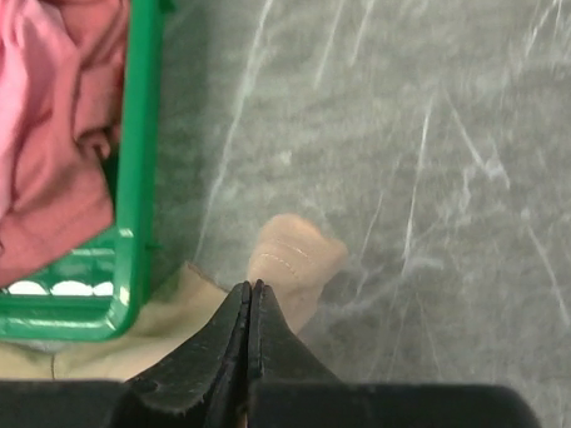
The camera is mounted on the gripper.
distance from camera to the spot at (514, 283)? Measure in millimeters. Somewhere near 274 mm.
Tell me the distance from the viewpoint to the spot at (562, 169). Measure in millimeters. Approximately 284 mm.
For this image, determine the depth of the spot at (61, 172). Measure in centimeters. Estimated at 27.6 cm.
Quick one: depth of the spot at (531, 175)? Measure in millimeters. 284 mm.
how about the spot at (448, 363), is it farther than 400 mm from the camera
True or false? false
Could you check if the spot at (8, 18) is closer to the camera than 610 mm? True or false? true
